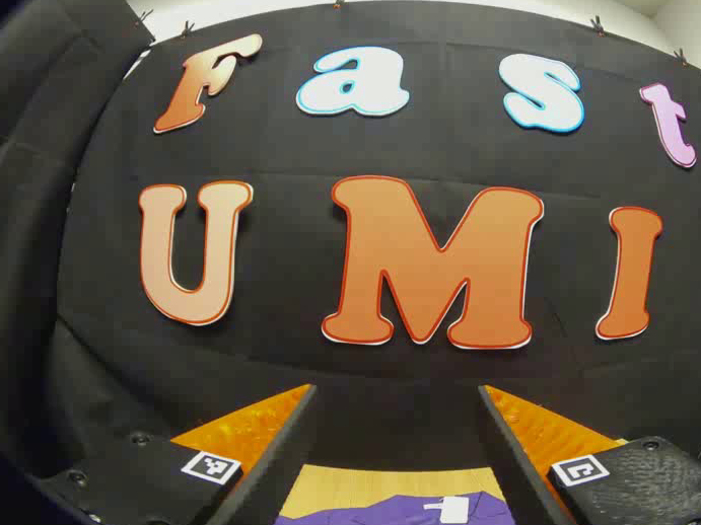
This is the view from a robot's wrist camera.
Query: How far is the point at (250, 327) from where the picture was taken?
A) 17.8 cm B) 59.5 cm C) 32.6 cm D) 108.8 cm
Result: B)
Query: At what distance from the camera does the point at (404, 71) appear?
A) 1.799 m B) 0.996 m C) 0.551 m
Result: C)
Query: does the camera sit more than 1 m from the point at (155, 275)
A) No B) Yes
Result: A)
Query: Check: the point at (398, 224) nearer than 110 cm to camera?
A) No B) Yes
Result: B)
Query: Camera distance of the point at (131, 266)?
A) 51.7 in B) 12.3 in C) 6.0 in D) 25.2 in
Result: D)
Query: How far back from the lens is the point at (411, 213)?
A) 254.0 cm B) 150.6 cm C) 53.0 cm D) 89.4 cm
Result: C)
